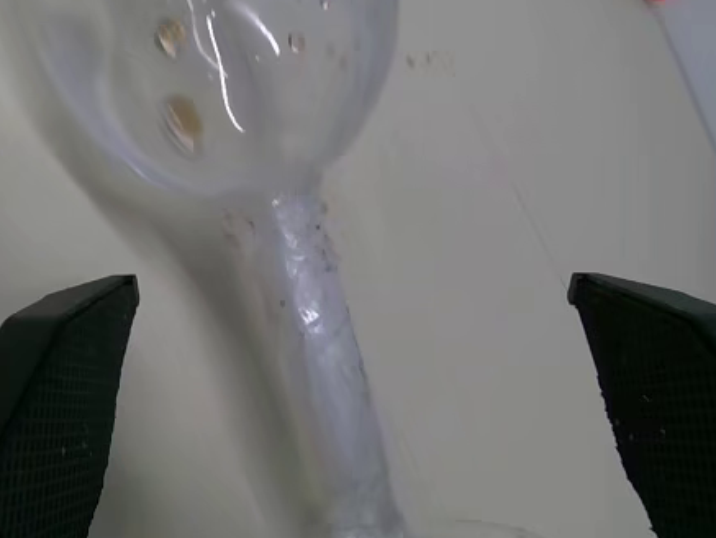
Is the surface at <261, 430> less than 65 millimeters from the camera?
No.
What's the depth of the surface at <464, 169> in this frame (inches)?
10.4 inches.
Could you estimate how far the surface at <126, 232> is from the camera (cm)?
13.5 centimeters.
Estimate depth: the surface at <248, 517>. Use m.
0.142 meters.
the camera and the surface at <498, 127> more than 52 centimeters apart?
No.
